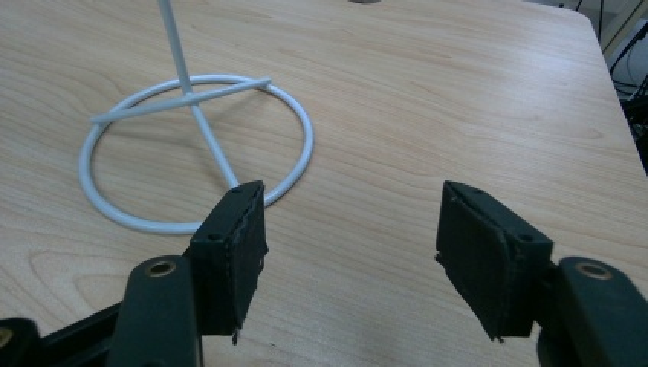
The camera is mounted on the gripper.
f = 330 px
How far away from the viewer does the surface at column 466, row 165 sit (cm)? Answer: Somewhere near 20.4 cm.
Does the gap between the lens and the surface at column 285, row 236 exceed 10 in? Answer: No.
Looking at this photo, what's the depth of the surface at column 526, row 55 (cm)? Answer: It's roughly 30.1 cm from the lens.
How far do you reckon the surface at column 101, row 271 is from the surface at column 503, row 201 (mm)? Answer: The distance is about 208 mm.
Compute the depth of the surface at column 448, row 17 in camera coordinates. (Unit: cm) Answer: Roughly 34.7 cm from the viewpoint.
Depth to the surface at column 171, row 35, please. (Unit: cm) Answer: I'd estimate 16.3 cm.
